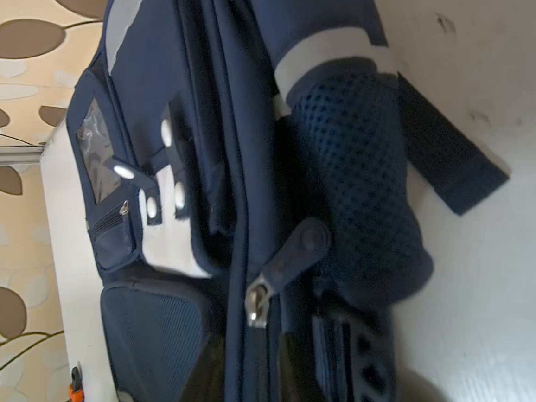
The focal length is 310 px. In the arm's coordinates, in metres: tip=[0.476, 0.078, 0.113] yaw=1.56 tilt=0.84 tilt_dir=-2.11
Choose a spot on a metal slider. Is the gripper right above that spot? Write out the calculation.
Metal slider: pixel (255, 304)
Spot straight below the gripper: (298, 319)
Gap right in the image ≈ -0.011 m
Gap up in the image ≈ 0.006 m
Image right, in the arm's axes = (cos(yaw), sin(yaw)) = (cos(1.56), sin(1.56)) = (0.011, 1.000)
Image up, in the arm's axes = (-sin(yaw), cos(yaw)) = (-1.000, 0.011)
Move = gap right · image right + gap up · image up = -0.011 · (0.011, 1.000) + 0.006 · (-1.000, 0.011) = (-0.006, -0.011) m
Goal = tip + move = (0.476, 0.078) + (-0.006, -0.011) = (0.470, 0.067) m
Distance to move = √((-0.006)² + (-0.011)²) = 0.013 m
Lined up (within 0.02 m)? 0.013 < 0.02, so yes
